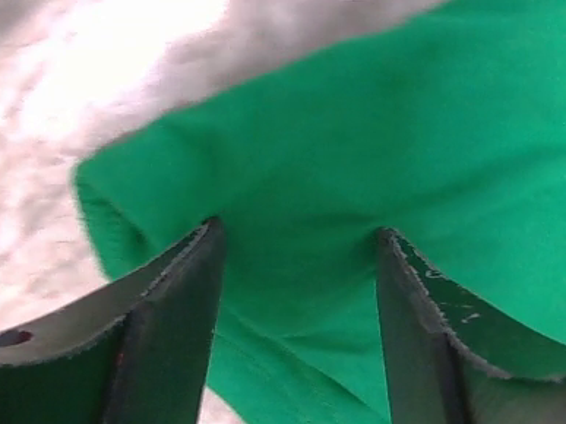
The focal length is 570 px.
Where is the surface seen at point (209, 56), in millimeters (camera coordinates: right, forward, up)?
(-18, 144, 39)

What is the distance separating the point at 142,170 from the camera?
15.0 cm

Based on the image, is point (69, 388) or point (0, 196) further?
point (0, 196)

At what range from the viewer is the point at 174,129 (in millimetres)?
146

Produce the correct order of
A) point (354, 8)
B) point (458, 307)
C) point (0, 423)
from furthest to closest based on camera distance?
point (354, 8)
point (458, 307)
point (0, 423)

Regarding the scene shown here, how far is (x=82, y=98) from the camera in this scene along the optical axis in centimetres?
14.7

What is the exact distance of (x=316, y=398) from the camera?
7.12 inches

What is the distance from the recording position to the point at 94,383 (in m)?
0.072

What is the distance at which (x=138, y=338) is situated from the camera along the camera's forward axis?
3.41 inches

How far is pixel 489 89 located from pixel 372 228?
0.048 m

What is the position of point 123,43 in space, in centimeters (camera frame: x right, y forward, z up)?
(-3.9, 14.2, 4.2)

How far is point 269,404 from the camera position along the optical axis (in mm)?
182

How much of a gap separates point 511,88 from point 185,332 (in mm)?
100

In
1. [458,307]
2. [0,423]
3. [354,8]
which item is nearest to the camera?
[0,423]

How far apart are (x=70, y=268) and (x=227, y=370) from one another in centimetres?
5.4

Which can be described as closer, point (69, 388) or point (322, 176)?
point (69, 388)

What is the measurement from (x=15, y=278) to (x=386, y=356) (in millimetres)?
106

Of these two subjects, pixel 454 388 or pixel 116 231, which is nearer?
pixel 454 388

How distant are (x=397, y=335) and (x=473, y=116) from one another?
0.065 meters

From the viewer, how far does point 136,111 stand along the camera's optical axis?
5.86 inches

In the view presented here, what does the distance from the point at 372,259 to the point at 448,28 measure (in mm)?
66

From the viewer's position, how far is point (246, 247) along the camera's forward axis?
6.28 inches

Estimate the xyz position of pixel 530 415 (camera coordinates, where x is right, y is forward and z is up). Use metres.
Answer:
(0.020, 0.047, -0.017)
